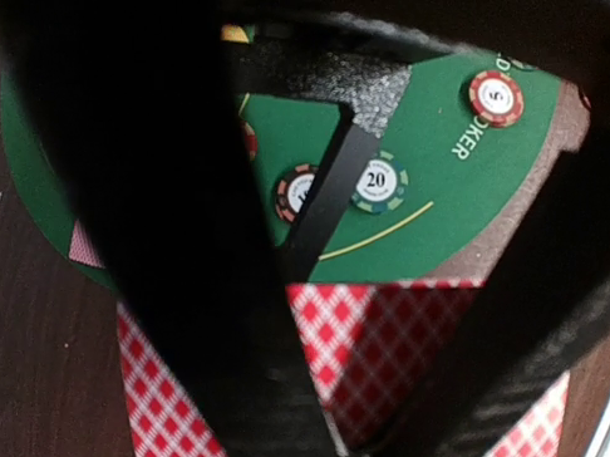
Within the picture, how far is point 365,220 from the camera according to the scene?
272 mm

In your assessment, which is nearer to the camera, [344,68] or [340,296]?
[340,296]

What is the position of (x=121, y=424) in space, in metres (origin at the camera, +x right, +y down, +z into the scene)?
(-0.142, 0.144, 0.275)

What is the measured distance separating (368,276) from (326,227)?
6.12 inches

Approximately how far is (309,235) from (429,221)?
0.169m

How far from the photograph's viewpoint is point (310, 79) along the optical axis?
0.364 ft

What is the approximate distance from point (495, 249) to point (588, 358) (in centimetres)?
11.5

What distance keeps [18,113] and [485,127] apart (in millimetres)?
377

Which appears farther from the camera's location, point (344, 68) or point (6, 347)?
point (6, 347)

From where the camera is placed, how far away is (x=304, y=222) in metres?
0.120

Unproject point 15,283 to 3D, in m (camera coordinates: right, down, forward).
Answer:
(-0.240, 0.039, 0.292)

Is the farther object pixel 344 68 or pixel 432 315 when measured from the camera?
pixel 344 68

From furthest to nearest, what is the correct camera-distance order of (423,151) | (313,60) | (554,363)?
(423,151)
(313,60)
(554,363)

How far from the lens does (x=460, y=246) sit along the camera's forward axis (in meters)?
0.266

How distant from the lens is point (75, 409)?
27.9 centimetres

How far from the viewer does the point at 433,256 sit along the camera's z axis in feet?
0.876

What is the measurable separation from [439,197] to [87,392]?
11.65 inches

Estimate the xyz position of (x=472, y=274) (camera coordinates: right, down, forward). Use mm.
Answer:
(112, 30, 266)

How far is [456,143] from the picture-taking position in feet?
0.893

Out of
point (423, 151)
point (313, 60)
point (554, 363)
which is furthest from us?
point (423, 151)

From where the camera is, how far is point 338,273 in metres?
0.270

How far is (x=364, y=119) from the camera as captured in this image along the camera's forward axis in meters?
0.115
